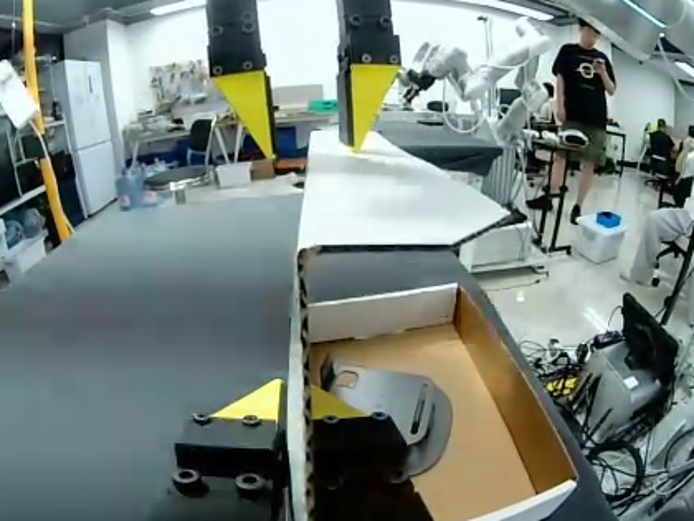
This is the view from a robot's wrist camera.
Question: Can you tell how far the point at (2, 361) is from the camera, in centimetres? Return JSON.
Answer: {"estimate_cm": 22.1}

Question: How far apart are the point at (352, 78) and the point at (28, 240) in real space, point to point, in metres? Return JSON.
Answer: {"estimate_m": 3.342}

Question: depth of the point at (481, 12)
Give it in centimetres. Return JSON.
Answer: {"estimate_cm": 407.5}

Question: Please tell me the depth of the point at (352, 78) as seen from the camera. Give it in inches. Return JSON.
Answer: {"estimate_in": 4.8}

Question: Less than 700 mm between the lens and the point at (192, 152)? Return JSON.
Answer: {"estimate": false}

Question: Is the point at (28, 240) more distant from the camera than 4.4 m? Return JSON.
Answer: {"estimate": false}

